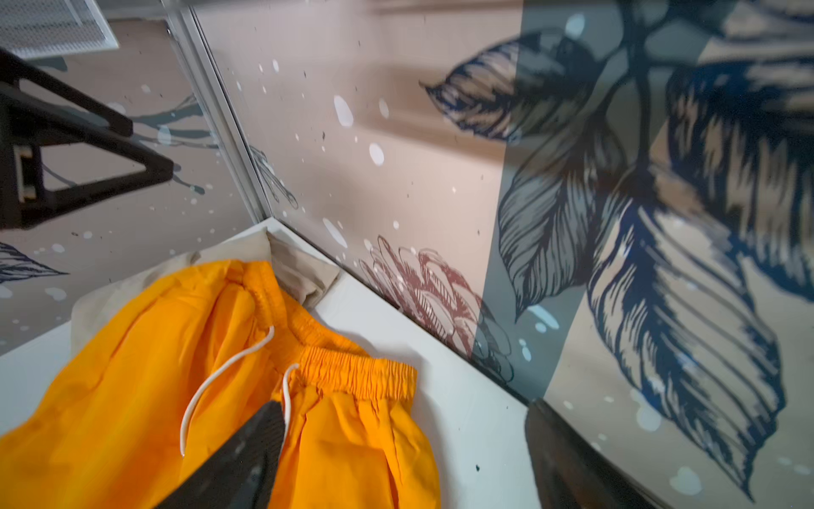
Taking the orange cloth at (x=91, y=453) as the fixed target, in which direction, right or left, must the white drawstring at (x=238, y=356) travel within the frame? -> left
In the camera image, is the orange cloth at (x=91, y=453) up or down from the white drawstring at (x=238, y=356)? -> down
